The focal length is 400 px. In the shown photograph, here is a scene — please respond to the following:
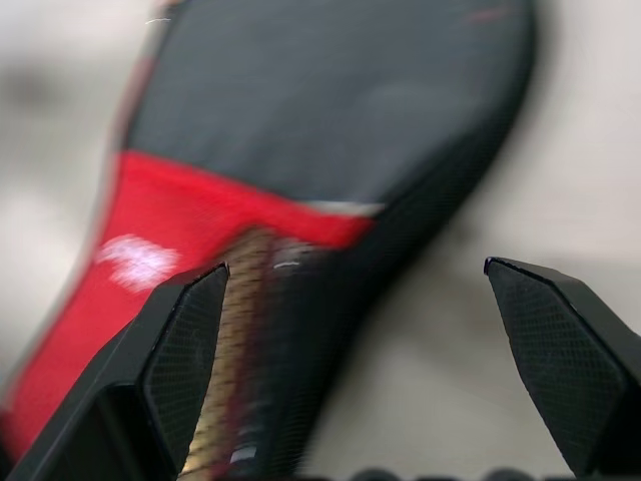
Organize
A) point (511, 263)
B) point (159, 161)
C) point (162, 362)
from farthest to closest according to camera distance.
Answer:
point (159, 161), point (511, 263), point (162, 362)

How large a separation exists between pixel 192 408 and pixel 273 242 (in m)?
0.06

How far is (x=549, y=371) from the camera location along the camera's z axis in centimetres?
7.6

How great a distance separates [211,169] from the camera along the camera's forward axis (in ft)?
0.54

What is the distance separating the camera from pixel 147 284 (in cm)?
14.6

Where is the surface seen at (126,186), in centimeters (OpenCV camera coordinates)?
(-7.8, -2.2, 16.4)

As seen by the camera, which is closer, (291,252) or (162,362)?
(162,362)

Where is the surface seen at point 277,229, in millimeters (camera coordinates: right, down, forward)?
(-11, -3, 121)

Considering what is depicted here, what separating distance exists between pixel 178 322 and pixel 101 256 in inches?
4.26

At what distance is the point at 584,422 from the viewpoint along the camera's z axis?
67mm

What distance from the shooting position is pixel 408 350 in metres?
0.13

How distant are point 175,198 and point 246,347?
2.81 inches

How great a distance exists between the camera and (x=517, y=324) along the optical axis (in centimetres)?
8.9

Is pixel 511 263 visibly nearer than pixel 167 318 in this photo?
No

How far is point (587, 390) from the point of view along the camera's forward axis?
66 millimetres

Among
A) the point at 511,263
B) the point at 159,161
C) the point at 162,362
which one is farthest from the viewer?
the point at 159,161

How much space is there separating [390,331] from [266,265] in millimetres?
46

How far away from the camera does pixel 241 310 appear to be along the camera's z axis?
4.57 inches

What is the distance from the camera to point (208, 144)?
170 mm

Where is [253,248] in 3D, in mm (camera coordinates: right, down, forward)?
(-19, 2, 122)

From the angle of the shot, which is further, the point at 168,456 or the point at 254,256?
the point at 254,256

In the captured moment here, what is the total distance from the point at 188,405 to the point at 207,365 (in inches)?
0.47
